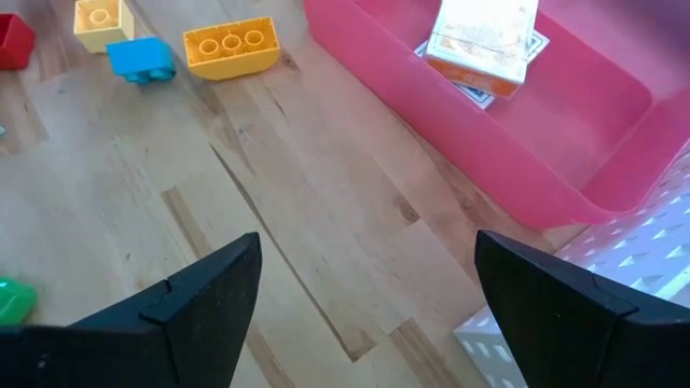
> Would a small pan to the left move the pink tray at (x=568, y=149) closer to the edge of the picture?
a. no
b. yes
b.
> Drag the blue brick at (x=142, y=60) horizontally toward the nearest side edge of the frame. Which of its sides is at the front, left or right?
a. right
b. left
b.
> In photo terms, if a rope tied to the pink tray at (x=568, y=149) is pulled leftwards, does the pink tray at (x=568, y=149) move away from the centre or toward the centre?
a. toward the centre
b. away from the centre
a.
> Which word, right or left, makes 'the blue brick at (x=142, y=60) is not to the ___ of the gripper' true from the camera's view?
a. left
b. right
b.
